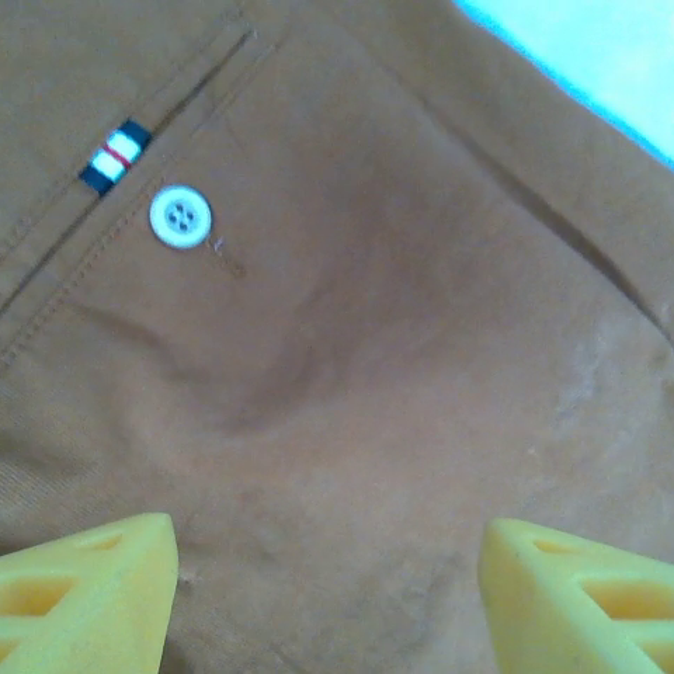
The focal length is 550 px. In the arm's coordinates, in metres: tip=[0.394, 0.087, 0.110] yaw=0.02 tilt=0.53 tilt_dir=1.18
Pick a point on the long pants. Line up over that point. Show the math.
Long pants: pixel (377, 351)
Where the gripper would land: (278, 468)
Error right in the image: about 0.032 m
Error up in the image: about 0.032 m
Image right, in the arm's axes = (cos(yaw), sin(yaw)) = (cos(0.02), sin(0.02)) = (1.000, 0.020)
Image up, in the arm's axes = (-sin(yaw), cos(yaw)) = (-0.020, 1.000)
Move = error right * image right + error up * image up = 0.032 * (1.000, 0.020) + 0.032 * (-0.020, 1.000) = (0.031, 0.033) m
New position = tip + move = (0.394, 0.087) + (0.031, 0.033) = (0.425, 0.120) m
Distance to move = sqrt(0.031^2 + 0.033^2) = 0.045 m
Lined up before the move (within 0.02 m)? 0.045 >= 0.02, so no
